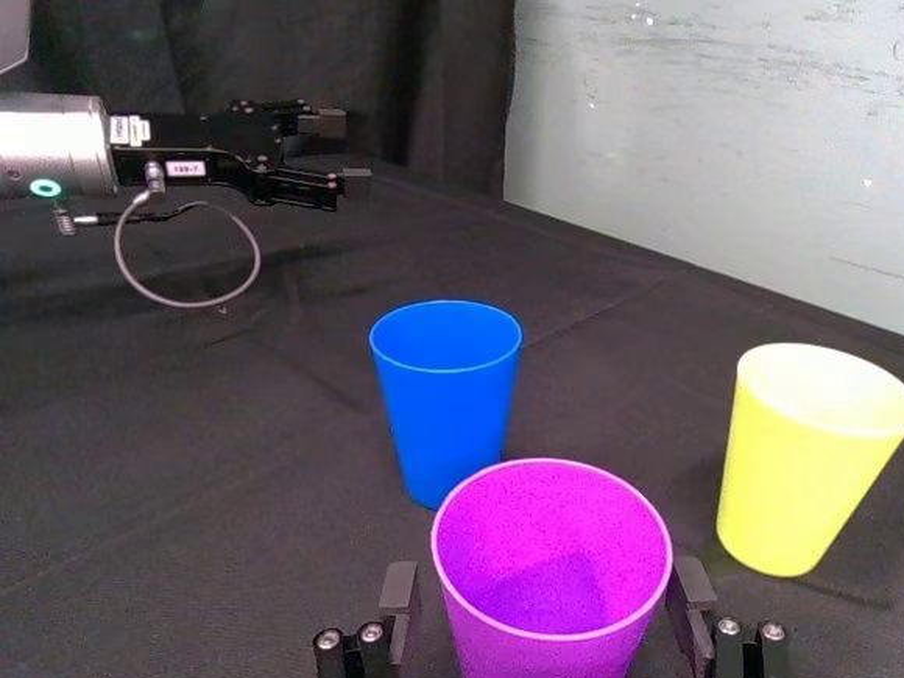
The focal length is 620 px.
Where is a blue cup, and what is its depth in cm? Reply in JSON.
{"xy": [444, 354], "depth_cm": 29.4}
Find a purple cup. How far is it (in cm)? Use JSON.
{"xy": [552, 552], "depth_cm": 20.6}
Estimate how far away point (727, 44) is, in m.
0.715
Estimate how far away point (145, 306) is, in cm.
45.6
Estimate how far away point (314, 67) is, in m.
0.795
